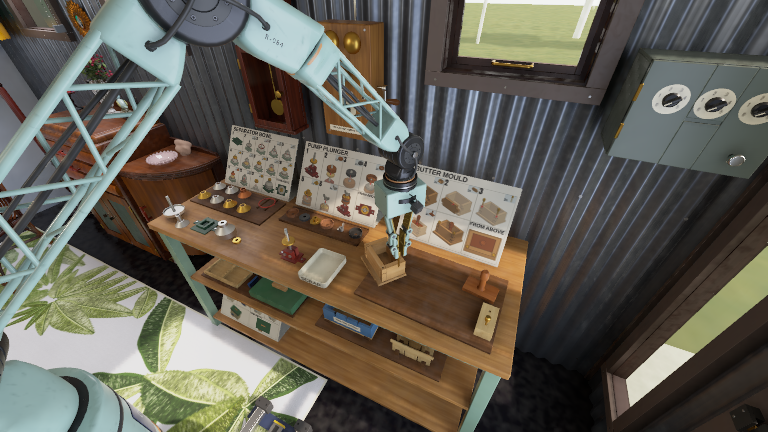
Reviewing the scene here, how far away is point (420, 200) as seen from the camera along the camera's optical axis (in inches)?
31.83

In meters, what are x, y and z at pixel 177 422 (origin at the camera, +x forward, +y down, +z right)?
(1.404, 0.959, -0.959)

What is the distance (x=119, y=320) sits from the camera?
5.997 ft

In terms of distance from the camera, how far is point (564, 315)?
141.6 cm

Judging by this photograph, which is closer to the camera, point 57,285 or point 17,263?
point 57,285

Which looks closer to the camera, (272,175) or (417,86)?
(417,86)

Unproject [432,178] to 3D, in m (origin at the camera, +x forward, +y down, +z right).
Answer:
(1.202, -0.149, 0.193)

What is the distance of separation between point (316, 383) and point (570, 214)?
4.639 feet

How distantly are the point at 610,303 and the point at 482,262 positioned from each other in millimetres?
633

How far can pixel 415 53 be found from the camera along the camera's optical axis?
3.496 feet

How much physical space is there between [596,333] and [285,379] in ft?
5.00

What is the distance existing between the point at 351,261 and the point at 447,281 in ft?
1.20

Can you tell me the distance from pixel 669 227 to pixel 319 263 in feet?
4.02

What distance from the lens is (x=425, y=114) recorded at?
3.818 feet

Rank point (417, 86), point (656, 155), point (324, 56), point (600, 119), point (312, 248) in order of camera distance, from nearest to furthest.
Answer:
point (324, 56), point (656, 155), point (600, 119), point (417, 86), point (312, 248)

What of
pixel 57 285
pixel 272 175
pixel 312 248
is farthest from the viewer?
pixel 57 285

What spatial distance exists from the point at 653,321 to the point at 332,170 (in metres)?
1.39

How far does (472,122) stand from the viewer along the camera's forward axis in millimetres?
1117

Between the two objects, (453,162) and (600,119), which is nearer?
(600,119)

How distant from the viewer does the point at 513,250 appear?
120.7 centimetres

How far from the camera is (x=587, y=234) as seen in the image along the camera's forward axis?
1.15m

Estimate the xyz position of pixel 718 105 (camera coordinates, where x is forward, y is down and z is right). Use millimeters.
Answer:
(663, -242, 734)

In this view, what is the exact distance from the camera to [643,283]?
1.18m
